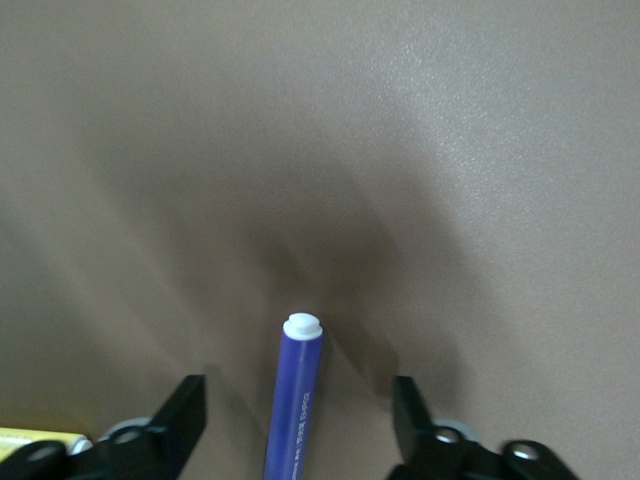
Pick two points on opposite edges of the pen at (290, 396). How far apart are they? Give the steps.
Actual span ≈ 1.5 cm
Endpoints: (274, 394), (313, 400)
Span in pixels = √((313 - 274)² + (400 - 394)²) = 39 px
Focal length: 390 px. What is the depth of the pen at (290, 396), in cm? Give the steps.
Distance = focal length · actual span / span in pixels = 390 · 1.5 / 39 = 15.0 cm
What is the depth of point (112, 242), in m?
0.155
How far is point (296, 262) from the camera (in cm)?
14.6
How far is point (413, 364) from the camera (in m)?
0.147
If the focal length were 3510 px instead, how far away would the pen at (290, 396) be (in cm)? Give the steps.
Distance = focal length · actual span / span in pixels = 3510 · 1.5 / 39 = 135.0 cm
